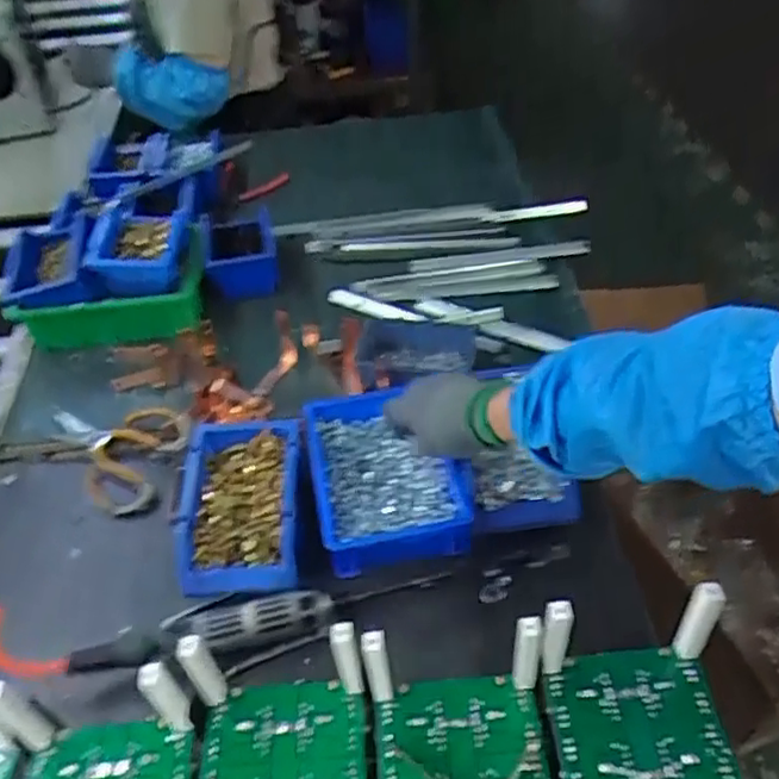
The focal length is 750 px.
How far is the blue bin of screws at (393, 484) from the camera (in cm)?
78.5
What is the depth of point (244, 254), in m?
1.036
